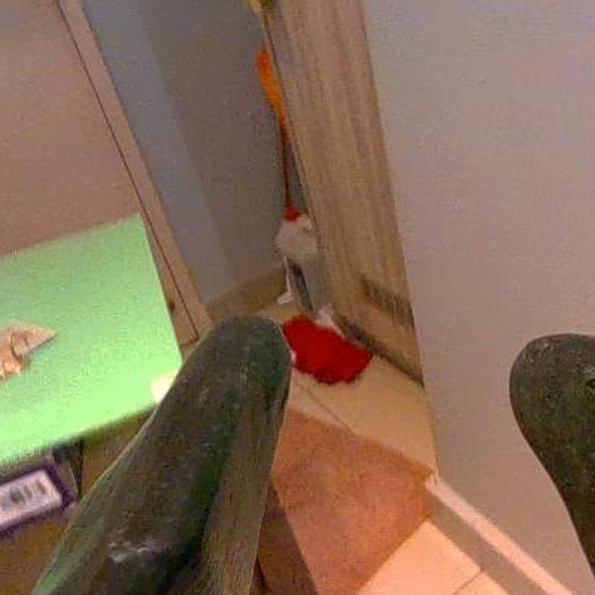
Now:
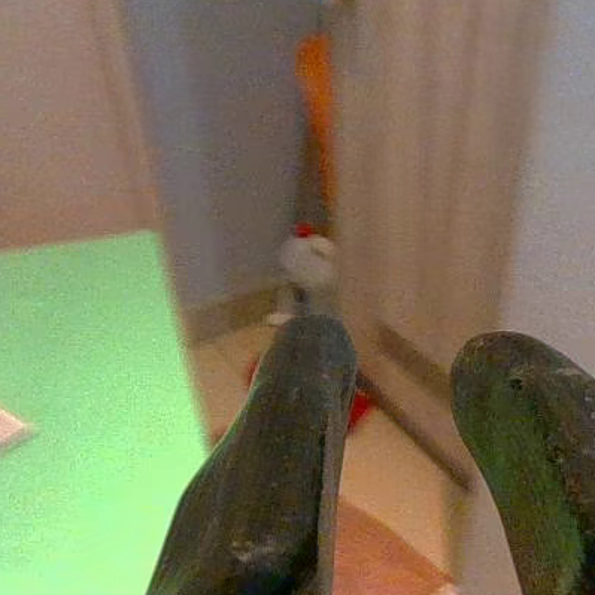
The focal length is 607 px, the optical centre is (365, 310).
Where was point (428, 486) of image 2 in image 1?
[420, 409]
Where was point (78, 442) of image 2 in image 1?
[90, 335]
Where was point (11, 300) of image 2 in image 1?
[41, 272]
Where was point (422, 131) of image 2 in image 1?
[351, 104]
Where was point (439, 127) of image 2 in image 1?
[361, 98]
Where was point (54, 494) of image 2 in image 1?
[76, 361]
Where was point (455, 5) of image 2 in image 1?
out of view
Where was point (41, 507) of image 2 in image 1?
[68, 368]
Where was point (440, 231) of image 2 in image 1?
[382, 184]
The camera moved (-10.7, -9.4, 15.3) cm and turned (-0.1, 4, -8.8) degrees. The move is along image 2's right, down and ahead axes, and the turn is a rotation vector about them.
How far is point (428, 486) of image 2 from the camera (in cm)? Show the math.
In image 1: (420, 409)
Lens distortion: small
Without the rotation = (420, 409) rotated by (0.1, -4, 8.8) degrees = (362, 412)
Disparity in y = 412 - 486 = -74 px
Pixels from centre = 412 - 310 = 102 px
Depth = (focal length * move down - pixels from centre * move ahead) / disparity = (607 * (-9.4) - 102 * 15.3) / (-74) = (-5705.8 - 1560.6) / (-74) = -7266.4 / (-74) = 98.2 cm
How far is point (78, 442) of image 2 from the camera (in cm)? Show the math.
In image 1: (90, 335)
Lens distortion: small
Without the rotation = (90, 335) rotated by (0.1, -4, 8.8) degrees = (37, 288)
Disparity in y = 288 - 442 = -154 px
Pixels from centre = 288 - 310 = -22 px
Depth = (focal length * move down - pixels from centre * move ahead) / disparity = (607 * (-9.4) - (-22) * 15.3) / (-154) = (-5705.8 - (-336.6)) / (-154) = -5369.2 / (-154) = 34.9 cm
